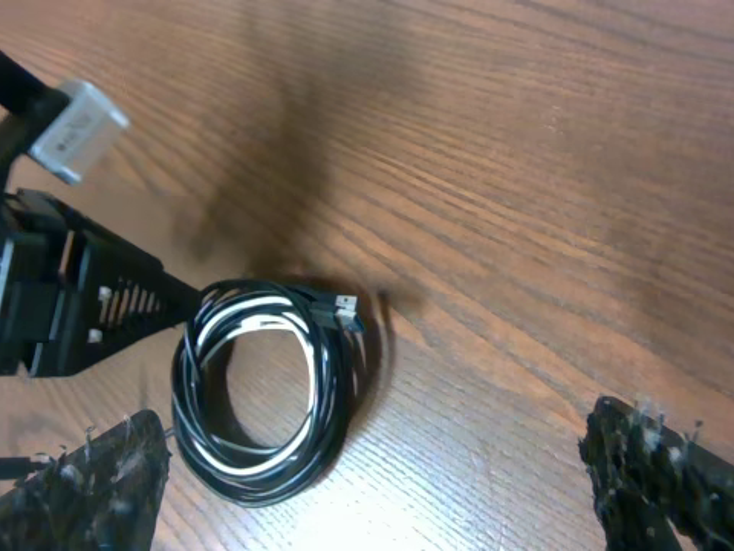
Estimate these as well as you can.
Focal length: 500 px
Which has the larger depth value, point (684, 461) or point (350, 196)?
point (350, 196)

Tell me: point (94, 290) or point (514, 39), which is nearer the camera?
point (94, 290)

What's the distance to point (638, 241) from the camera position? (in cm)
24.3 centimetres

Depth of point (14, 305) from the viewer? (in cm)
21.2 centimetres

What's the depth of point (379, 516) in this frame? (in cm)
26.0 centimetres

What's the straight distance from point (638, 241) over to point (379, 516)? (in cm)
19.2 centimetres

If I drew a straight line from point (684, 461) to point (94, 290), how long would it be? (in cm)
24.2 centimetres

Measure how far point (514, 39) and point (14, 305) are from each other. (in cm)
30.0 centimetres

